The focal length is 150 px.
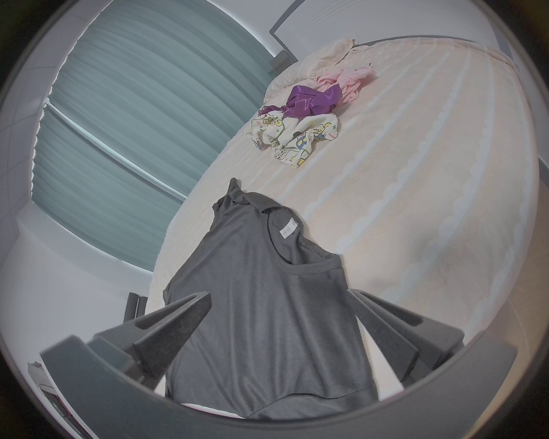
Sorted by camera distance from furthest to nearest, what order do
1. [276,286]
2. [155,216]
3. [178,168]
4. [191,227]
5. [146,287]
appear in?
[146,287] → [155,216] → [178,168] → [191,227] → [276,286]

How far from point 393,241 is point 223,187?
0.570 m

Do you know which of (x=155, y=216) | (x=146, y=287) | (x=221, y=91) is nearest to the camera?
(x=221, y=91)

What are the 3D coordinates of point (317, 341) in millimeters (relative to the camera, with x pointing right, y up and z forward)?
(44, -123, 120)

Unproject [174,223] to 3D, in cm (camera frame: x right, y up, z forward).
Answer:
(-86.7, -2.9, 113.9)

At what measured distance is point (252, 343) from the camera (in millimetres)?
163

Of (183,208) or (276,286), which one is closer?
(276,286)

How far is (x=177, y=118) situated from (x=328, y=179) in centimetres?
161.2

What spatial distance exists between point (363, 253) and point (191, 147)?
1683 millimetres

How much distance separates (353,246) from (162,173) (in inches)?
71.43

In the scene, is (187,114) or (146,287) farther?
(146,287)

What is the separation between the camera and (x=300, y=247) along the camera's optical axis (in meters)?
0.196

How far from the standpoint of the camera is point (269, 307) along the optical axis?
179mm

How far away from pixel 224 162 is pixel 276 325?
2.871 feet

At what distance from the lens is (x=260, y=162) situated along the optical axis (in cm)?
43.2

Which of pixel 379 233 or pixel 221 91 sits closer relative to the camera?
pixel 379 233

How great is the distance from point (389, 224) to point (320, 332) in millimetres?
133

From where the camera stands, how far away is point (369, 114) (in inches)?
8.65

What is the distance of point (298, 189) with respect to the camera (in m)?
0.258

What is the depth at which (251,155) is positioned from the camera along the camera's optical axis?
1.714 feet

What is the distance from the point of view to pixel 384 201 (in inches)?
5.81

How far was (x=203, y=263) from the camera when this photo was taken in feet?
1.211

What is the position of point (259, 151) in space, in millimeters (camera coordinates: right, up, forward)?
(-51, 237, 488)
